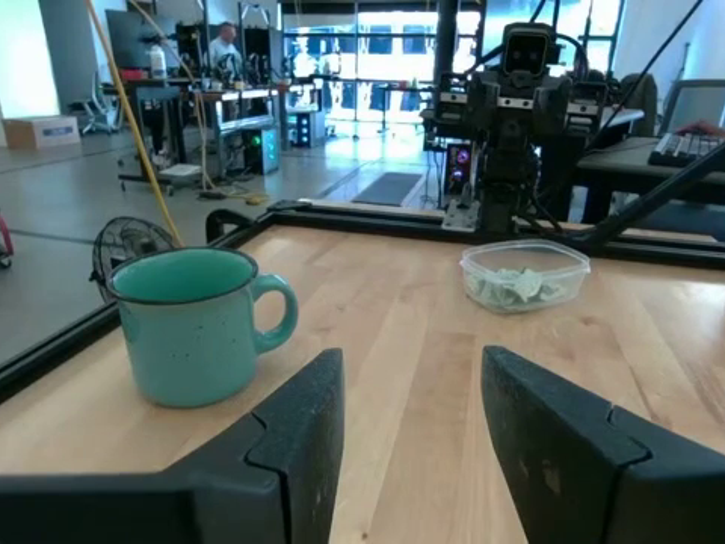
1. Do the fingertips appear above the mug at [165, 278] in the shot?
No.
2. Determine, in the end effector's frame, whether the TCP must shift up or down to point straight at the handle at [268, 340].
It's down.
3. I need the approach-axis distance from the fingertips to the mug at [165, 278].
29.0 cm from the fingertips.
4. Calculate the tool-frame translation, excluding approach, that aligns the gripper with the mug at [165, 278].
You'd move 18.0 cm to the left and 8.7 cm down.
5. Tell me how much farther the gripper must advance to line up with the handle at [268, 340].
28.3 cm from the fingertips.
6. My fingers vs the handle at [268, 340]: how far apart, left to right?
I'd say 9.5 cm to the left.
